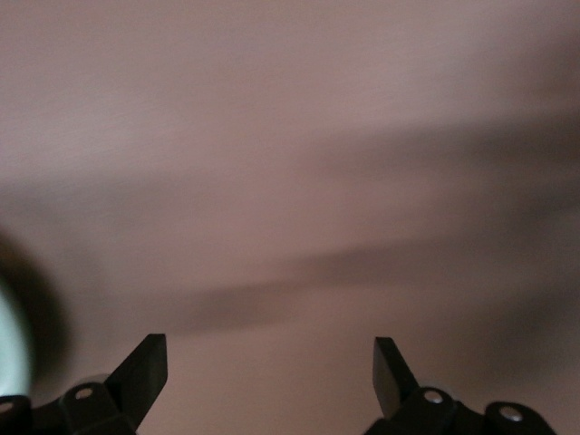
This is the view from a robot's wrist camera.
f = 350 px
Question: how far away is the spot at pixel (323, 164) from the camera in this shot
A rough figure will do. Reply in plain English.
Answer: It's about 235 mm away.

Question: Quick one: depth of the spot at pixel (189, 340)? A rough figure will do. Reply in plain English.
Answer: Looks like 258 mm.

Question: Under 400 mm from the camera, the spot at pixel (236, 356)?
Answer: yes

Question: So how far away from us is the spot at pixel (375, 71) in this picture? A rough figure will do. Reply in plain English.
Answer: Its depth is about 223 mm.

